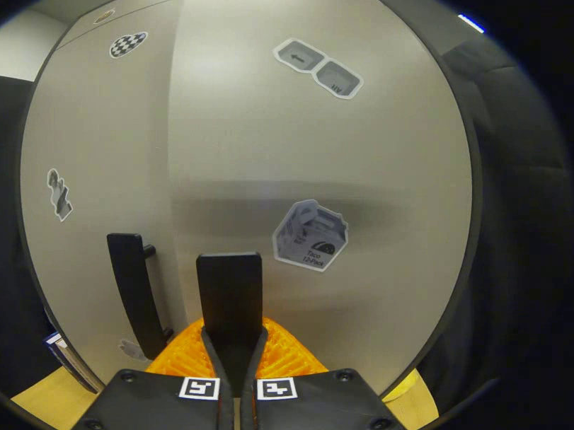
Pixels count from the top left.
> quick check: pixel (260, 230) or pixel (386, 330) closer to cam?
Pixel (260, 230).
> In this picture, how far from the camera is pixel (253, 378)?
6.8 centimeters.
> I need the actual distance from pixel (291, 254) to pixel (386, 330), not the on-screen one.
12.7 centimeters.
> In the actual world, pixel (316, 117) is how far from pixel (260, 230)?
8.9 centimeters.
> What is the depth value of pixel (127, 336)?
19.8 centimeters.
